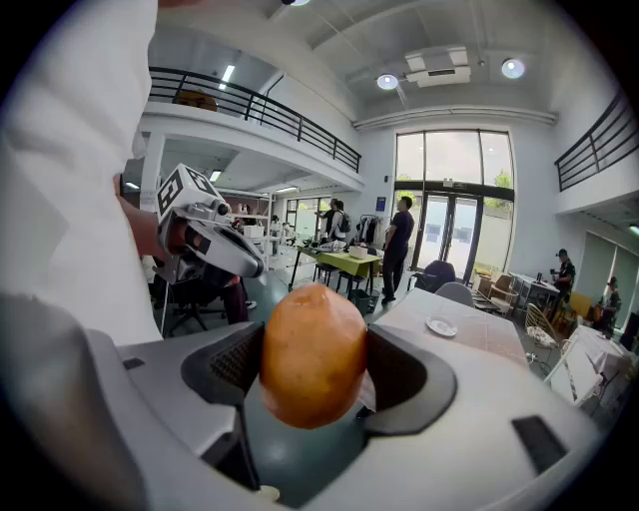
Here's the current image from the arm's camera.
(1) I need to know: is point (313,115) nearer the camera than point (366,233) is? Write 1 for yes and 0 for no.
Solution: 1
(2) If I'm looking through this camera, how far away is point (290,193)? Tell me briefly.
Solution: 20.2 feet or so.
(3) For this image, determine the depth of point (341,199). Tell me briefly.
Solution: Roughly 18.0 feet.
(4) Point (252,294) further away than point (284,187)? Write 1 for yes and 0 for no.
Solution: 0
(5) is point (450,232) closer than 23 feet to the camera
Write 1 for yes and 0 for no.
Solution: 1
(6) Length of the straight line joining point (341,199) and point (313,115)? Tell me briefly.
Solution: roughly 9.9 feet
